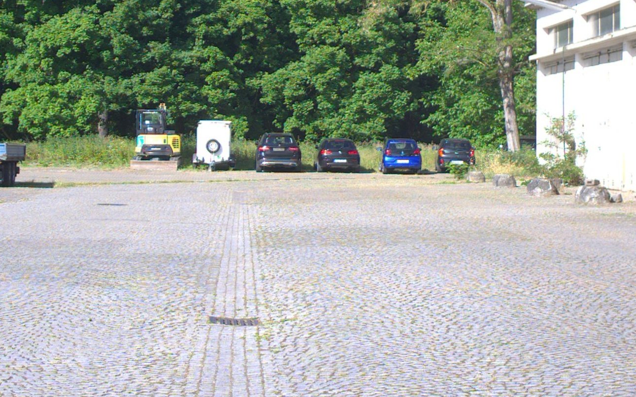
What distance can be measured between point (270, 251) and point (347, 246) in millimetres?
1111

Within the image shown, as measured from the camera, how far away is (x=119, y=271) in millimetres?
19459

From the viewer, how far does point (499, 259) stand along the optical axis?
67.6ft

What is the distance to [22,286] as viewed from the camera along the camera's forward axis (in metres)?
17.2

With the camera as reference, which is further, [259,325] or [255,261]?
[255,261]

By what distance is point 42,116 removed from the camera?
261ft

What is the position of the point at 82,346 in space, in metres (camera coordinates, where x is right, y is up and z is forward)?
(-1.77, -1.11, 12.69)

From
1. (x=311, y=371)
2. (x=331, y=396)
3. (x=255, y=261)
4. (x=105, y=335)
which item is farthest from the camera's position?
(x=255, y=261)

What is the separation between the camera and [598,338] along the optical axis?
41.7ft

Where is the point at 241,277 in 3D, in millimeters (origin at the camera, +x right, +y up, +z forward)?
(-878, -904, 19447)

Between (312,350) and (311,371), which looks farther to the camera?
(312,350)

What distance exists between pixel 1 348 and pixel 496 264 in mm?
8822

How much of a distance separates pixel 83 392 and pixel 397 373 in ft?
6.90

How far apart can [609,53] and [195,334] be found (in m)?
33.9

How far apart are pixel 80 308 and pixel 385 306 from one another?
282 centimetres

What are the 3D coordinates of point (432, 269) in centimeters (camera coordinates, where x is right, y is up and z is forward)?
(131, -80, 1944)

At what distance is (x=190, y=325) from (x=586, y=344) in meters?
3.73

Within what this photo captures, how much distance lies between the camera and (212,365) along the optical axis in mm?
11890

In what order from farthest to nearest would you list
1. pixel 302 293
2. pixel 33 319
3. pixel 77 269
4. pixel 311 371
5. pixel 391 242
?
pixel 391 242
pixel 77 269
pixel 302 293
pixel 33 319
pixel 311 371

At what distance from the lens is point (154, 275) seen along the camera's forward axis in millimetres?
19143

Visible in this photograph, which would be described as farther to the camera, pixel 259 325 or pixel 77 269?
pixel 77 269

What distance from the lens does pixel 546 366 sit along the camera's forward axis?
444 inches

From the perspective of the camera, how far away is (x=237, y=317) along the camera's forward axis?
15359 millimetres
